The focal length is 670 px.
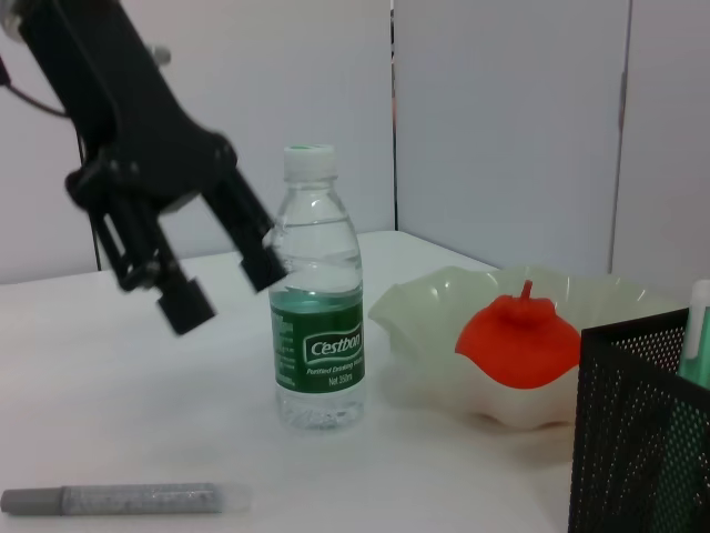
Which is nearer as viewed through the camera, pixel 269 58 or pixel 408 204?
pixel 269 58

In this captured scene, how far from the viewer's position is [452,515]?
13.63 inches

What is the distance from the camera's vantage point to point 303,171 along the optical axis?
392 millimetres

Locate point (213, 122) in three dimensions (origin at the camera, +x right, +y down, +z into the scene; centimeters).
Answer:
(-18.0, -17.6, 81.5)

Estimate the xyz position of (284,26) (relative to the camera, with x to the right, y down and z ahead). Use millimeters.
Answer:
(-94, -292, 817)

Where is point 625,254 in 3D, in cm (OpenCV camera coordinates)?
(23.0, -1.2, 59.2)

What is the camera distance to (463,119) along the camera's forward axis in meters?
0.776

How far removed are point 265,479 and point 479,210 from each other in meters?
0.476

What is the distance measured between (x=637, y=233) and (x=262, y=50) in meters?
0.487

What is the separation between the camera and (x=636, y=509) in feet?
0.905

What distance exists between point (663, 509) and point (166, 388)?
0.350m

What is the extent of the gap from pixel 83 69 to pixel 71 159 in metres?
0.497

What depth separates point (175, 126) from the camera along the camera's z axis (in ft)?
1.077

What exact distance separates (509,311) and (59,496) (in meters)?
0.282

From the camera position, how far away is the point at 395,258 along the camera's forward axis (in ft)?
2.668

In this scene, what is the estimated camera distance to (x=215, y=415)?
0.455 metres

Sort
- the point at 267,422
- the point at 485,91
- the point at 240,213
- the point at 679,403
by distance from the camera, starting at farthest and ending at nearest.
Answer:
the point at 485,91
the point at 267,422
the point at 240,213
the point at 679,403

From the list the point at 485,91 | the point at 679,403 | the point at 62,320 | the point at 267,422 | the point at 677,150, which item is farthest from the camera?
the point at 485,91

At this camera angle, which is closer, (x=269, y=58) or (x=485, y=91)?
(x=485, y=91)

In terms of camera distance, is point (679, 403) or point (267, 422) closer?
point (679, 403)

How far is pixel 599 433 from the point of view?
289 mm

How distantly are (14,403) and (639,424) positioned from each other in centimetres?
41.6

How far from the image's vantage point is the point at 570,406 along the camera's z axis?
15.74 inches
